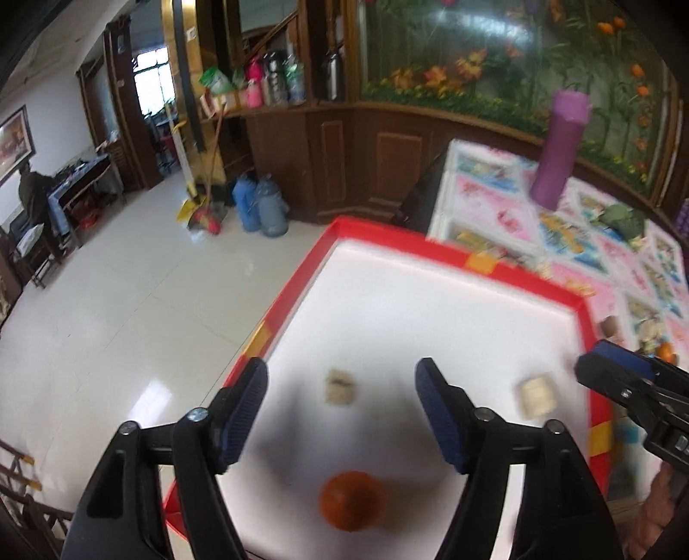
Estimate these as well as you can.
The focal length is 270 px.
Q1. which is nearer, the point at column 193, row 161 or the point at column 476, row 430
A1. point at column 476, row 430

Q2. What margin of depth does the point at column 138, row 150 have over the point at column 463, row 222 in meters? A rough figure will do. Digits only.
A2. 1.88

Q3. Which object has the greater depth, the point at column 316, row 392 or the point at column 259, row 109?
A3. point at column 259, row 109

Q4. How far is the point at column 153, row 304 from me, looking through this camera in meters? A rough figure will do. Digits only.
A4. 1.26

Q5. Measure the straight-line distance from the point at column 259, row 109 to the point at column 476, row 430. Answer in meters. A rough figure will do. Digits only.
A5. 1.62

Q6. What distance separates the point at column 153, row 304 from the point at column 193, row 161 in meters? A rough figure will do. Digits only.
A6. 1.15

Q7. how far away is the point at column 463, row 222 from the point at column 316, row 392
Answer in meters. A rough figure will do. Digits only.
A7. 0.26

